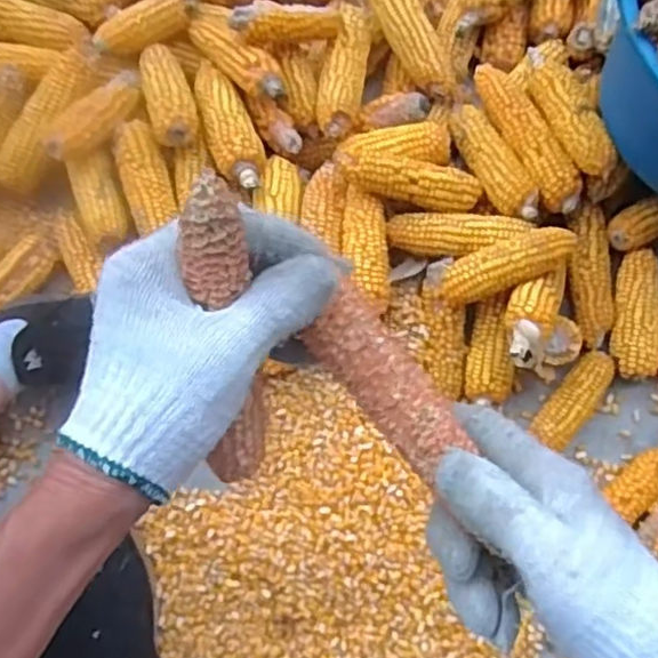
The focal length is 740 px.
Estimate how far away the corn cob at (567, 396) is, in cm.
77.3
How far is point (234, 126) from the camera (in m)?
0.757
